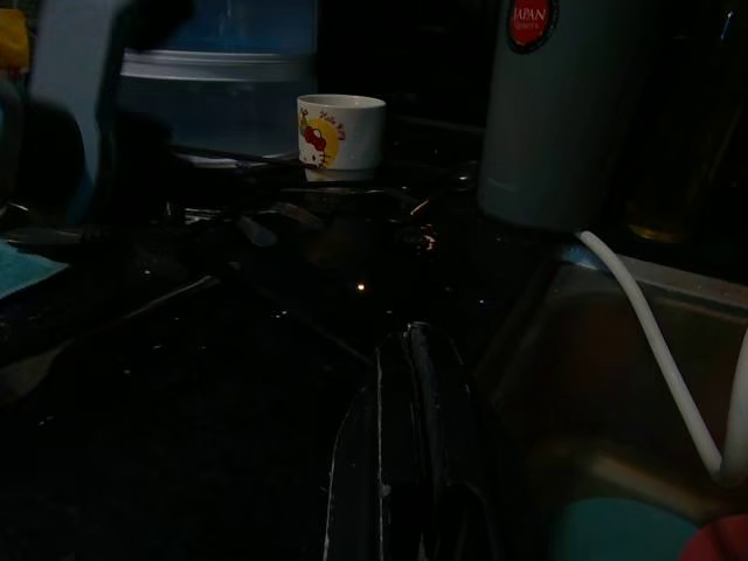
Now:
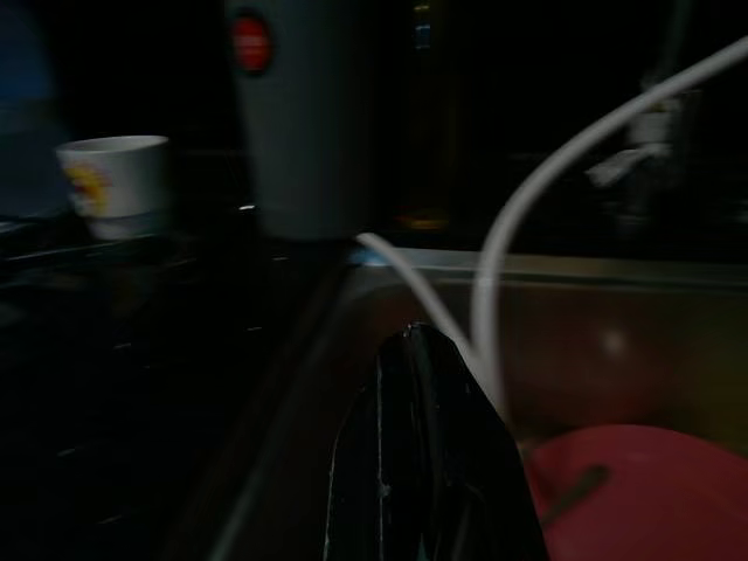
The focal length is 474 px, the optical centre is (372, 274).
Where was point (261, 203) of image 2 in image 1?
[483, 180]
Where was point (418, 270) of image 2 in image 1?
[639, 284]
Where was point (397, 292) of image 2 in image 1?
[609, 302]
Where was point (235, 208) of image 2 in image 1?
[445, 181]
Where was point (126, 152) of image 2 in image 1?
[363, 110]
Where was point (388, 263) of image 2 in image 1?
[605, 269]
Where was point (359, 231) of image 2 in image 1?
[581, 229]
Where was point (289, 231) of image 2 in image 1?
[505, 215]
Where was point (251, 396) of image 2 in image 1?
[480, 371]
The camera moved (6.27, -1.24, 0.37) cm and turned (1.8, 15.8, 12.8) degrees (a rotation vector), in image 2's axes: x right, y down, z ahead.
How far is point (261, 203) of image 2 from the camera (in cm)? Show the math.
Same point in image 1: (483, 180)
Lens distortion: small
Corrected for the turn = (483, 180) rotated by (-1.8, -15.8, -12.8) degrees = (330, 190)
Disparity in x = 330 - 261 = 69 px
Pixels from centre = 330 - 372 = -42 px
Depth = (focal length × move right - pixels from centre × move ahead) / disparity = (474 × 6.27 - (-42) × 0.37) / 69 = (2971.98 - (-15.54)) / 69 = 2987.52 / 69 = 43.3 cm
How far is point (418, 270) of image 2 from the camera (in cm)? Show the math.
Same point in image 1: (639, 284)
Lens distortion: small
Corrected for the turn = (639, 284) rotated by (-1.8, -15.8, -12.8) degrees = (485, 257)
Disparity in x = 485 - 418 = 67 px
Pixels from centre = 485 - 372 = 113 px
Depth = (focal length × move right - pixels from centre × move ahead) / disparity = (474 × 6.27 - 113 × 0.37) / 67 = (2971.98 - 41.81) / 67 = 2930.17 / 67 = 43.7 cm
